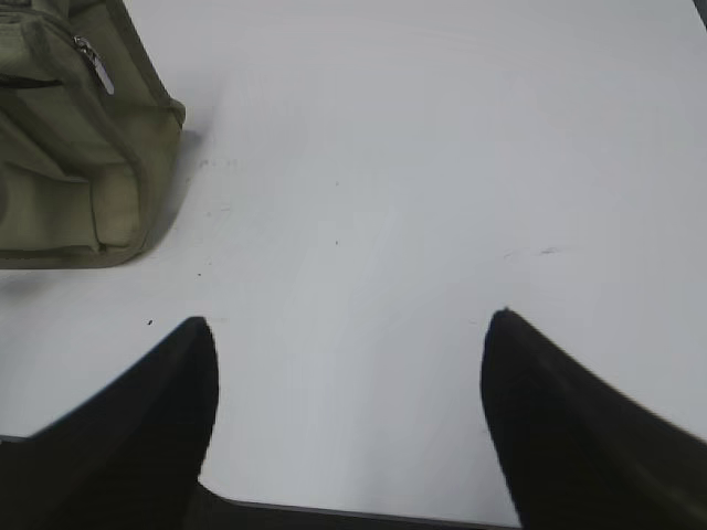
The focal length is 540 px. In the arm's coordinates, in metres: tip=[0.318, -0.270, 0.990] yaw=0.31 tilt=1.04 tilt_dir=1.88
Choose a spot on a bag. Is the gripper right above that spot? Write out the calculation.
Bag: at (77, 155)
Going straight down, the gripper lands at: (343, 521)
Offset right in the picture ≈ -0.179 m
Offset up in the picture ≈ 0.218 m
Picture right, in the arm's axes = (cos(yaw), sin(yaw)) = (cos(0.31), sin(0.31)) = (0.952, 0.305)
Picture up, in the arm's axes = (-sin(yaw), cos(yaw)) = (-0.305, 0.952)
Move = offset right × picture right + offset up × picture up = -0.179 × (0.952, 0.305) + 0.218 × (-0.305, 0.952) = (-0.237, 0.153) m
New position = tip + move = (0.318, -0.270) + (-0.237, 0.153) = (0.081, -0.117) m
Length of the move = √((-0.237)² + 0.153²) = 0.282 m
Lined up (within 0.02 m)? 0.282 ≥ 0.02, so no
